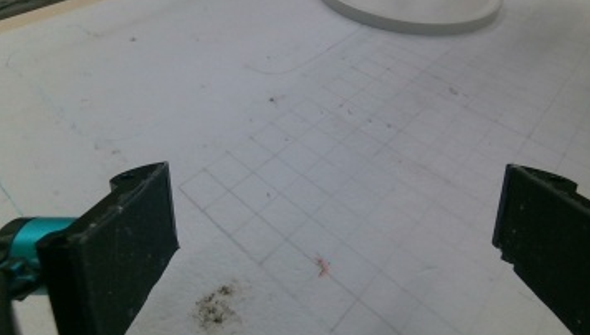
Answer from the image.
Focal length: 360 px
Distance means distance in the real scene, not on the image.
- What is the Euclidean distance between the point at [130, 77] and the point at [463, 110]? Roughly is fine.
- 26 centimeters
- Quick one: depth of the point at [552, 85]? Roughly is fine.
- 30 centimeters
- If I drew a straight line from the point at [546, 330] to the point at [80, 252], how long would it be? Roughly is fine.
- 20 centimeters
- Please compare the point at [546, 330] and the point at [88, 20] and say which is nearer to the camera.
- the point at [546, 330]
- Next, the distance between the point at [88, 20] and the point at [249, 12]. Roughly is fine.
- 16 centimeters
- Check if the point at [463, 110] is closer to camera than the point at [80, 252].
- no
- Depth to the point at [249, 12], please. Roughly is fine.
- 36 centimeters
